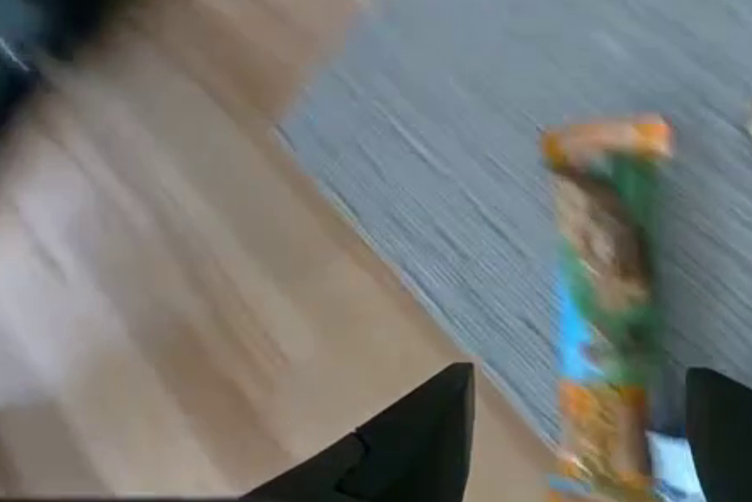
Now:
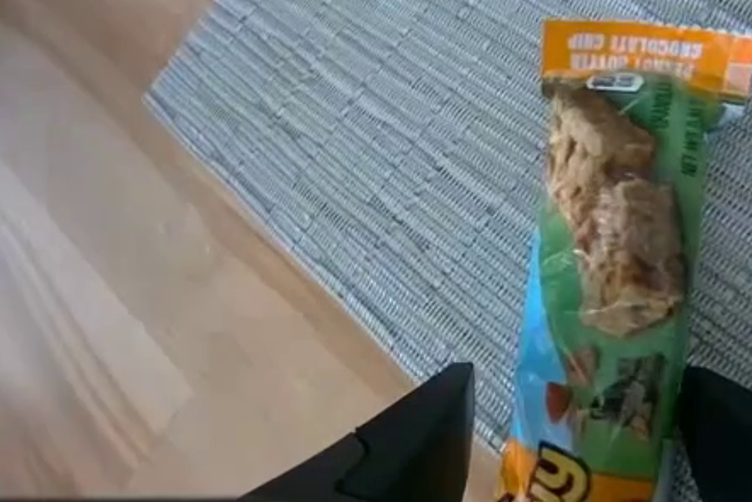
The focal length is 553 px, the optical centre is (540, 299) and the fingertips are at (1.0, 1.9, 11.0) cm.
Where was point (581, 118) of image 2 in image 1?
[573, 187]
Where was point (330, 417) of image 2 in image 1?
[411, 367]
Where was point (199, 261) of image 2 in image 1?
[319, 253]
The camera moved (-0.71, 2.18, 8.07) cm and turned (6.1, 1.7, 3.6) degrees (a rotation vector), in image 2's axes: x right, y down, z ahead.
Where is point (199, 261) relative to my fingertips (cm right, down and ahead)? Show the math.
In image 1: (319, 253)
Lens distortion: small
Corrected for the turn = (319, 253) rotated by (-6.1, -1.7, -3.6) degrees = (300, 326)
Parallax in x = 300 − 199 = 101 px
Pixels from centre = 300 − 540 = -240 px
Depth = (focal length × move right − pixels from centre × move ahead) ÷ parallax = (553 × (-0.71) − (-240) × 8.07) ÷ 101 = (-392.63 − (-1936.8)) ÷ 101 = 1544.17 ÷ 101 = 15.3 cm
Right of the camera = (x − centre x) × depth ÷ focal length = (199 − 540) × 15.3 ÷ 553 = -9.4 cm
Down from the camera = (y − centre y) × depth ÷ focal length = (261 − 299) × 15.3 ÷ 553 = -1.1 cm
Offset = (right, down, depth) − fingertips = (-9.4, -1.1, 15.3) − (1.0, 1.9, 11.0) = (-10.4, -3.0, 4.3) cm
Between the fingers? no
